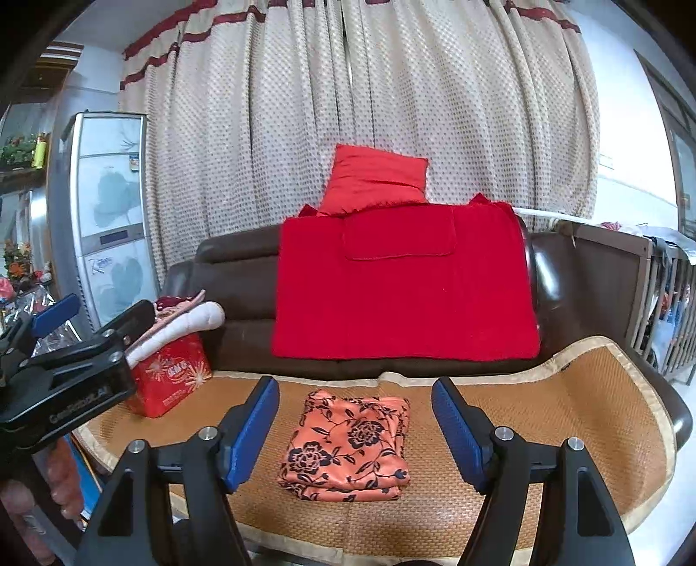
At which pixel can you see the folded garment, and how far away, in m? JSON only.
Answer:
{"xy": [348, 439], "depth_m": 0.442}

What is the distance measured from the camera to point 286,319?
0.881m

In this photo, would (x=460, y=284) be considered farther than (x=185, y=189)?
No

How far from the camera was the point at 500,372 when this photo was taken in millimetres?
742

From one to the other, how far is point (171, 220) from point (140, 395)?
0.996m

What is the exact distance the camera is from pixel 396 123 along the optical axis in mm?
1037

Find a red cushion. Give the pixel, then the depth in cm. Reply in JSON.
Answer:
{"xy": [374, 178], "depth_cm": 98.3}

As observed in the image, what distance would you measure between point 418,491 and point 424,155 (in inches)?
49.29

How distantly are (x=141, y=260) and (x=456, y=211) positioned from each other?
5.032ft

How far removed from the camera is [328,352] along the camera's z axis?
33.07 inches

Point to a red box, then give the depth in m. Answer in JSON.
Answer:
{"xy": [169, 373], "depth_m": 0.661}

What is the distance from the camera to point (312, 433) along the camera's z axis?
44.9cm

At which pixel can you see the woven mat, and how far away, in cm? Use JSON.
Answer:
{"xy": [543, 418], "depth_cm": 49.7}

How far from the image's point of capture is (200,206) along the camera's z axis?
112.5 centimetres

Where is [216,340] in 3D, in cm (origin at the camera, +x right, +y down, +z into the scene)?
(-50.3, 13.4, 90.3)

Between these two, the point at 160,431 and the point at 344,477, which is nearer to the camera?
the point at 344,477

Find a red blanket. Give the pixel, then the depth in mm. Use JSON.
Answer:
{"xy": [405, 287], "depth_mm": 837}

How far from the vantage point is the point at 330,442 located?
0.433 m

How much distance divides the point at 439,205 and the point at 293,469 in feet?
2.926

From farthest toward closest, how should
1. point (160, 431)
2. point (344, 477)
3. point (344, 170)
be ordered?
point (344, 170) → point (160, 431) → point (344, 477)

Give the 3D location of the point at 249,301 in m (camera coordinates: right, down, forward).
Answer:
(-0.377, -0.013, 0.940)

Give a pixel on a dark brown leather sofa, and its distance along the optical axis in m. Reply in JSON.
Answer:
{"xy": [234, 269], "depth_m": 0.988}

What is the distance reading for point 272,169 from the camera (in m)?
1.068
